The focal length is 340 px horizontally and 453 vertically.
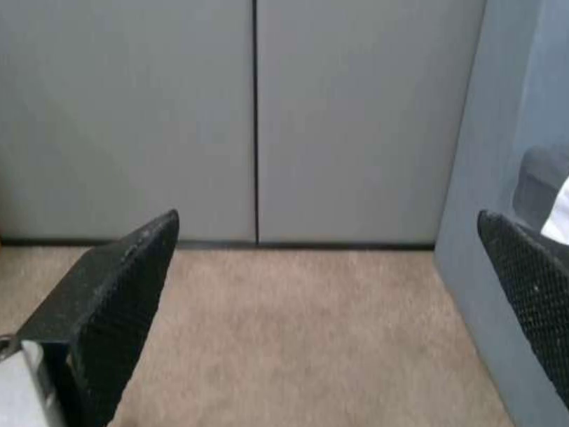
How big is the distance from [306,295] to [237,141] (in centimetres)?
27.6

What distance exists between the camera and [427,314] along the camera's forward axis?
2.184 ft

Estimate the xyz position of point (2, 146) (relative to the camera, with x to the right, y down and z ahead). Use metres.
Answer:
(-0.563, -0.100, 0.698)

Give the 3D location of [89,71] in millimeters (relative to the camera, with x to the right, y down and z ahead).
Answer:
(-359, -196, 639)

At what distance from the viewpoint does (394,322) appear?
2.120ft

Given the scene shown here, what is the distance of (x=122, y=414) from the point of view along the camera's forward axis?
19.49 inches

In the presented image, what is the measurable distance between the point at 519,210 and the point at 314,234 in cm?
42.8

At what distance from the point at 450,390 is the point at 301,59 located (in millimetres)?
499

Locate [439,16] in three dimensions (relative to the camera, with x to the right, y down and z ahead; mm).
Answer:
(275, -262, 590)

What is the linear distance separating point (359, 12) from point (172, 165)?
43.5 centimetres

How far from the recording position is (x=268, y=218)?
783 mm

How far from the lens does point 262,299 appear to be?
0.68 m

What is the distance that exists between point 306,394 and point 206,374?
161 millimetres

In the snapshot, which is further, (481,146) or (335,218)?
(335,218)

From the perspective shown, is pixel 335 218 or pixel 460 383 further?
pixel 335 218

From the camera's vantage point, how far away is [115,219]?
77.8cm

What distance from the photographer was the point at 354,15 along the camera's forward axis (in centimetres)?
59.5

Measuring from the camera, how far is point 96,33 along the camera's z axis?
610 millimetres

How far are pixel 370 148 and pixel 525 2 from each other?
311 millimetres

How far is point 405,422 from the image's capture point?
49.5cm
